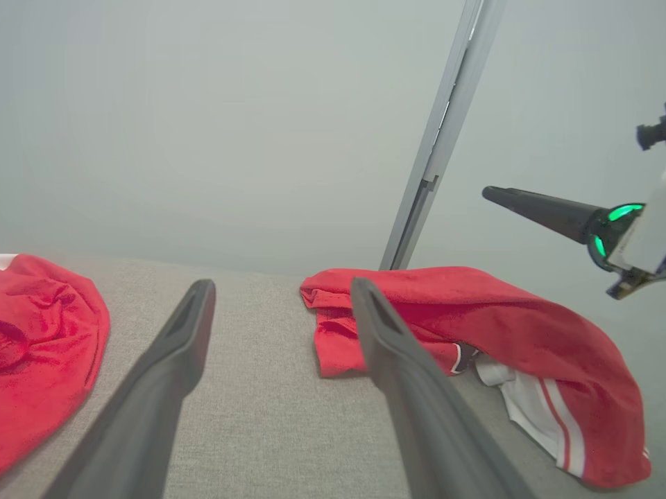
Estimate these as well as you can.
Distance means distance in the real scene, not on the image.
Input: How far from pixel (625, 141) is pixel (599, 163)? A rough figure will do. Tell me briefly.
Output: approx 3 inches
Input: What depth does the camera see pixel (599, 163) at? A rough figure will do. Tell me briefly.
Output: Roughly 32 inches.
Input: So how far away from us is pixel (29, 146) in this picture? A rough figure will do. Tell me briefly.
Output: The camera is 21 inches from pixel (29, 146).
